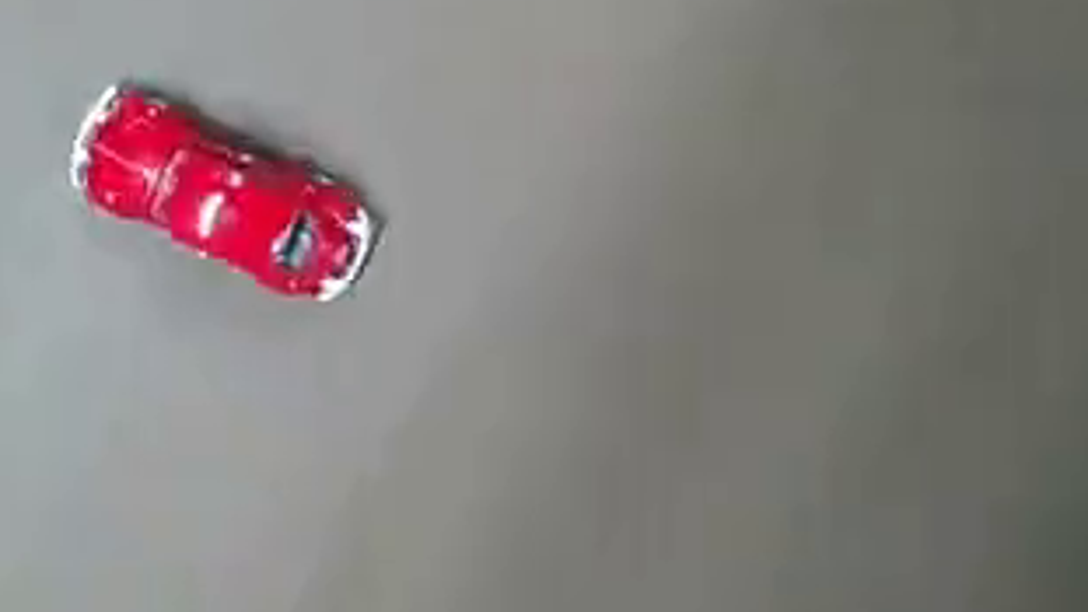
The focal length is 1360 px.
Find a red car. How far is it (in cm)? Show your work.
Location: (257, 211)
Opposite edges: (83, 129), (361, 261)
Apparent size = sqrt((361 - 83)^2 + (261 - 129)^2) = 308 px
Physical size ≈ 11.7 cm
Distance = focal length * physical size / apparent size = 1360 * 11.7 / 308 = 51.7 cm
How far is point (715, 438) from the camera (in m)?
0.55
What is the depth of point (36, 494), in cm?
56.0
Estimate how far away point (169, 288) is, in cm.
54.1
